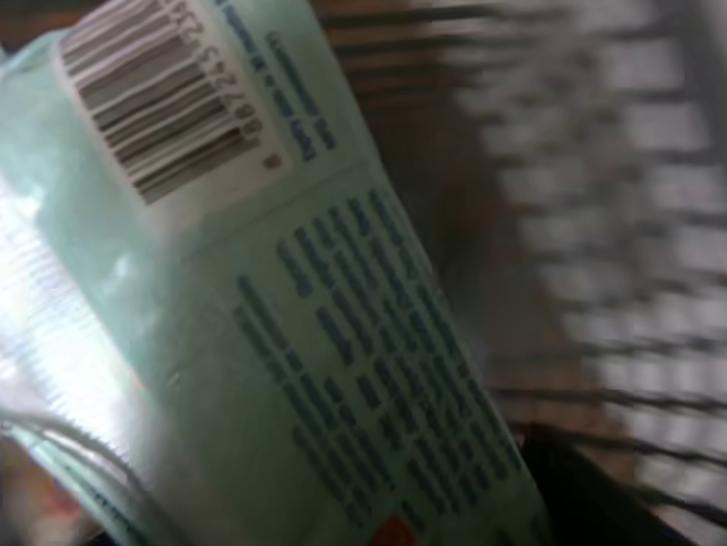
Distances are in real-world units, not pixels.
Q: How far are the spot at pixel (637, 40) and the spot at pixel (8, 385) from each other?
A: It comes to 273 mm.
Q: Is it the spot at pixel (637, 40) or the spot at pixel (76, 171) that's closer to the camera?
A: Closer: the spot at pixel (76, 171)
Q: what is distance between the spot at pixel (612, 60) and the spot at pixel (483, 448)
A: Roughly 244 mm in a straight line.
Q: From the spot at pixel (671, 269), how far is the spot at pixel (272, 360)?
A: Somewhere around 271 mm.
